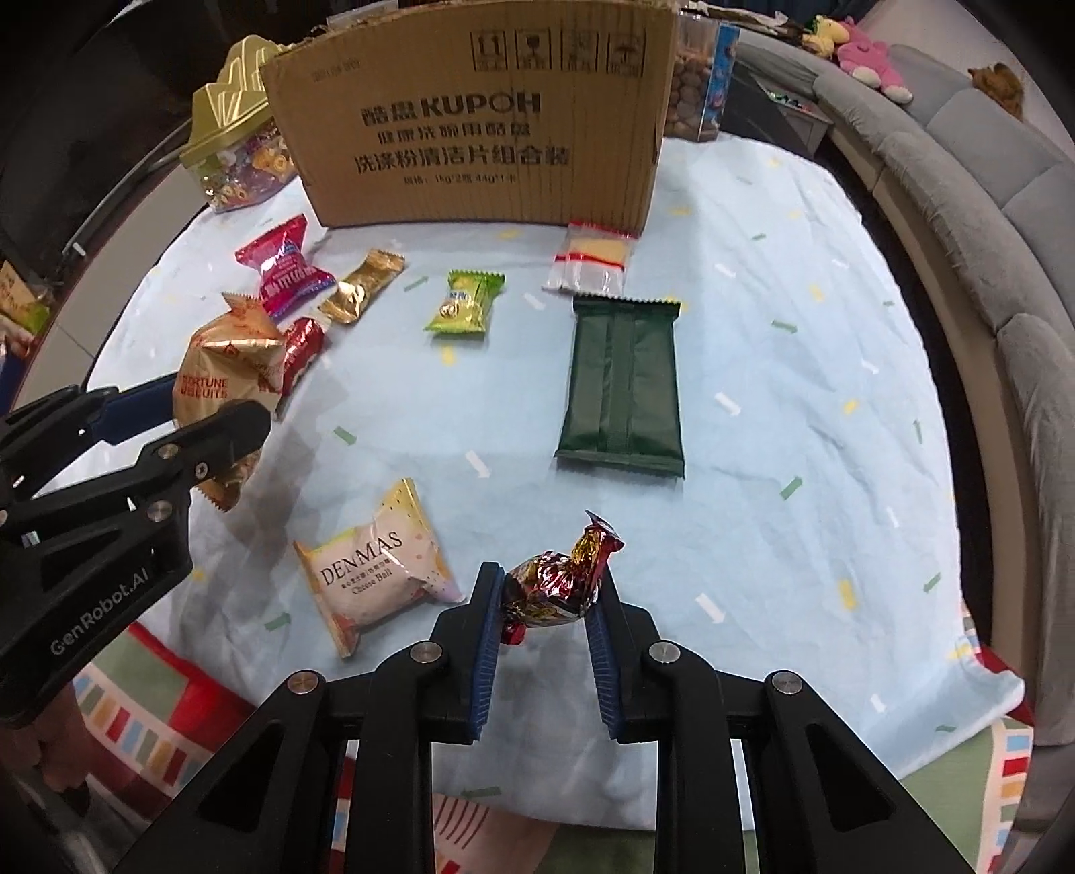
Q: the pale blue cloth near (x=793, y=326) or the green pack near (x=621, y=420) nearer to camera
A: Should be the green pack.
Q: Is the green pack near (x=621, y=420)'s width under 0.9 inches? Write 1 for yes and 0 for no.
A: 0
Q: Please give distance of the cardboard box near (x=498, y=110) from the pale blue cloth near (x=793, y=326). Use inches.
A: Straight line: 7.9 inches.
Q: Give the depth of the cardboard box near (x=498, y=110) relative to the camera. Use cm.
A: Depth: 15.5 centimetres.
